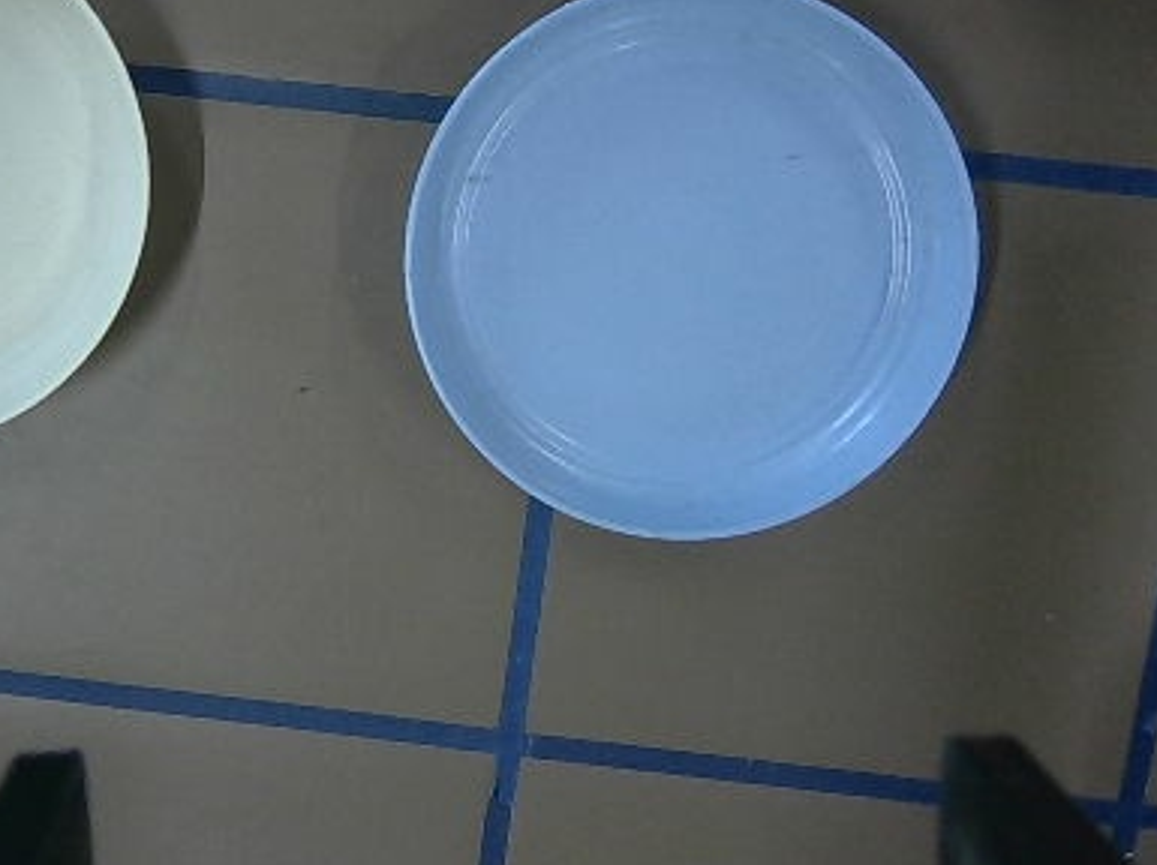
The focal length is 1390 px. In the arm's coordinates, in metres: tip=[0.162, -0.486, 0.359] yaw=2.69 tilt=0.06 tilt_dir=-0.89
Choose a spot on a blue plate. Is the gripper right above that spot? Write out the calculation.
Blue plate: at (692, 241)
Where the gripper would land: (491, 363)
Error right in the image ≈ 0.074 m
Error up in the image ≈ 0.045 m
Image right, in the arm's axes = (cos(yaw), sin(yaw)) = (cos(2.69), sin(2.69)) = (-0.900, 0.436)
Image up, in the arm's axes = (-sin(yaw), cos(yaw)) = (-0.436, -0.900)
Move = error right · image right + error up · image up = 0.074 · (-0.900, 0.436) + 0.045 · (-0.436, -0.900) = (-0.086, -0.008) m
Target = tip + move = (0.162, -0.486) + (-0.086, -0.008) = (0.076, -0.494) m
Distance to move = √((-0.086)² + (-0.008)²) = 0.086 m
Lined up (within 0.02 m)? 0.086 ≥ 0.02, so no
